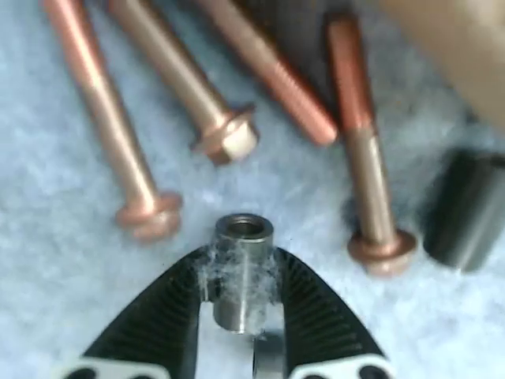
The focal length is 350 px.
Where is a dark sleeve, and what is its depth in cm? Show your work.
Pixel: (466, 209)
Opposite edges: (449, 266), (487, 151)
Span in pixels = √((487 - 449)² + (266 - 151)²) = 121 px
Actual span ≈ 3.4 cm
Depth = focal length · actual span / span in pixels = 350 · 3.4 / 121 = 9.8 cm
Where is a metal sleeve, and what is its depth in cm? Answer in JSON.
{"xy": [242, 236], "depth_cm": 10.0}
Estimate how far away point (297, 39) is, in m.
0.088
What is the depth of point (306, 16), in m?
0.086
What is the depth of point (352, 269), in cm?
12.3
